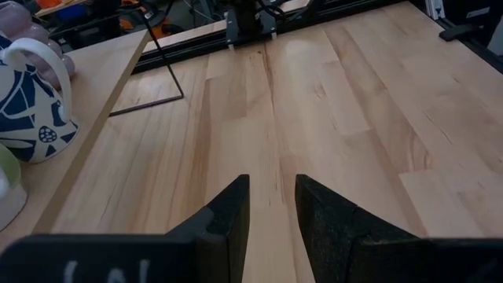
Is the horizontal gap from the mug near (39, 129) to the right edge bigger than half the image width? Yes
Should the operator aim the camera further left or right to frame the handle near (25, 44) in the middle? Left
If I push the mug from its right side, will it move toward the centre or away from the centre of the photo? Away from the centre
